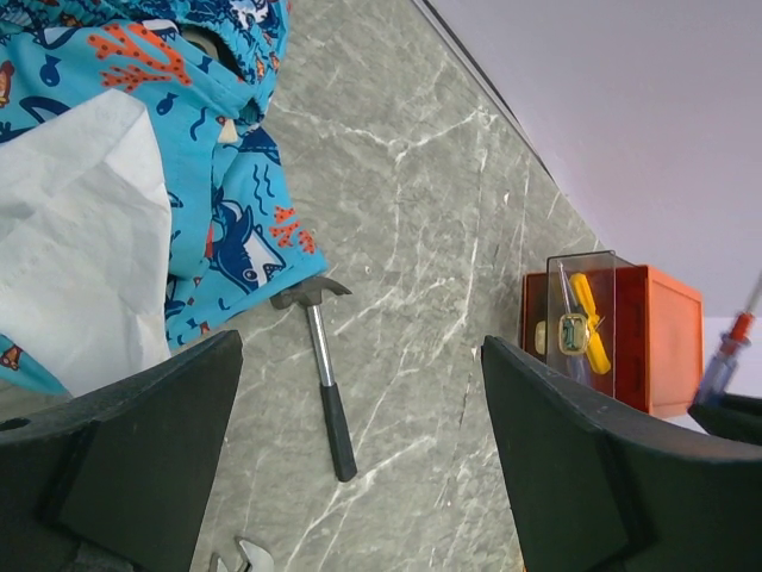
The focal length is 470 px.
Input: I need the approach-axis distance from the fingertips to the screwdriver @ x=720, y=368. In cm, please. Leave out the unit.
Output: 12.4
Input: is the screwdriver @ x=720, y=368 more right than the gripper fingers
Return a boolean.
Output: True
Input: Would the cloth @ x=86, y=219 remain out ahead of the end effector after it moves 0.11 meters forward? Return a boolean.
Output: False
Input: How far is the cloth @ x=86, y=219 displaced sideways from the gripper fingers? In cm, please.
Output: 12.6 left
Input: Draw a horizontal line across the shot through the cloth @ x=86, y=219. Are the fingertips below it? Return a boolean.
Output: True
